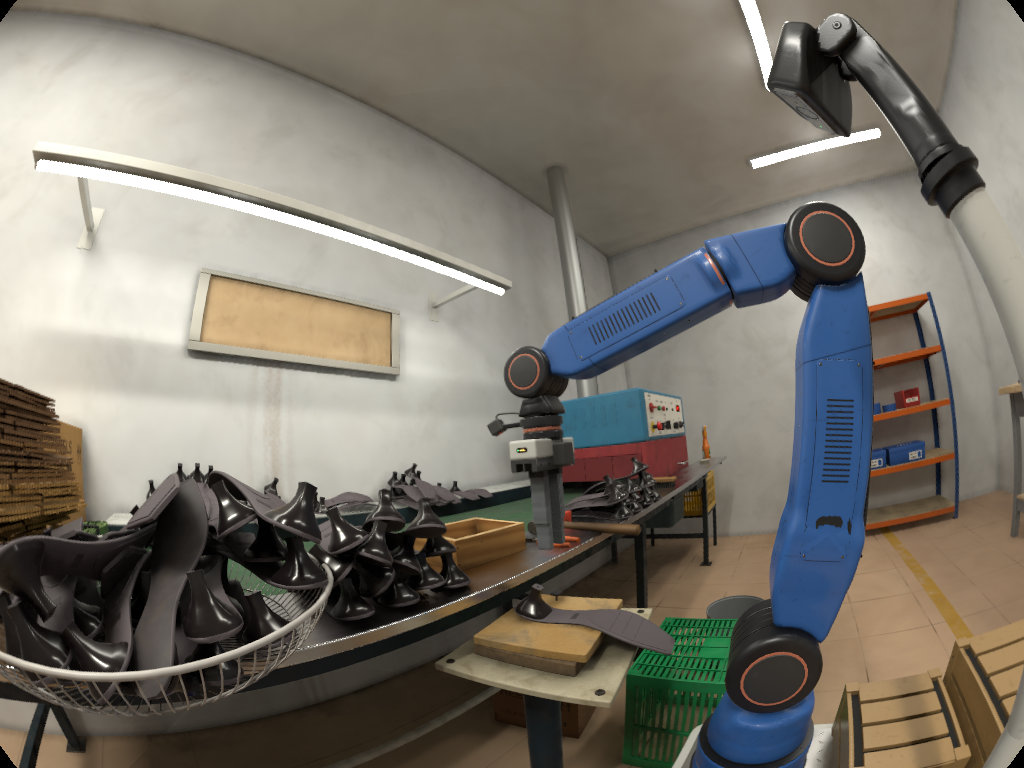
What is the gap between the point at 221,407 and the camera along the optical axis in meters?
0.966

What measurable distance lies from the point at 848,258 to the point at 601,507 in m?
0.807

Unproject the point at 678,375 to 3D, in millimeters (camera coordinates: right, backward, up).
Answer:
(1475, -3127, 75)

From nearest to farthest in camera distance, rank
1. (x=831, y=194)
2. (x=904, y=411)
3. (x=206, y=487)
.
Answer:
1. (x=206, y=487)
2. (x=904, y=411)
3. (x=831, y=194)

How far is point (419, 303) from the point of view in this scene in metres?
1.706

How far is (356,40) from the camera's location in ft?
3.769

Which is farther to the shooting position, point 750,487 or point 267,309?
point 750,487

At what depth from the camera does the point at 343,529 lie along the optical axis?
37.6 centimetres

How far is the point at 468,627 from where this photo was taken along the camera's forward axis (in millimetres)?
1550

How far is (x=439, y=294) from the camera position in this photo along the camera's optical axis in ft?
5.953

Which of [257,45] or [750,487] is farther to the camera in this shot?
[750,487]

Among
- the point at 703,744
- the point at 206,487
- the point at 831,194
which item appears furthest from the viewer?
the point at 831,194

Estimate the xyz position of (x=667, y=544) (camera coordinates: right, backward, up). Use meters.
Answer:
(1.324, -2.834, -1.367)

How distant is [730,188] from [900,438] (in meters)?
2.443

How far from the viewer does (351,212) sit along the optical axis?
1.467 m

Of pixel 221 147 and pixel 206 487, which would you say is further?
pixel 221 147

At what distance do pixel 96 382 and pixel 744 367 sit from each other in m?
3.813

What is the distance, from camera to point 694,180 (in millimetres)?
2392

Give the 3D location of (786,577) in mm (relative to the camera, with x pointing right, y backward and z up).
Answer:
(339, -337, -239)

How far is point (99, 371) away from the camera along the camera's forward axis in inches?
25.15

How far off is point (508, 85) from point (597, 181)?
3.613 ft

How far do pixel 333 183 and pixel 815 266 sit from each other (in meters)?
1.752

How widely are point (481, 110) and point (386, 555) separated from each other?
2228 millimetres
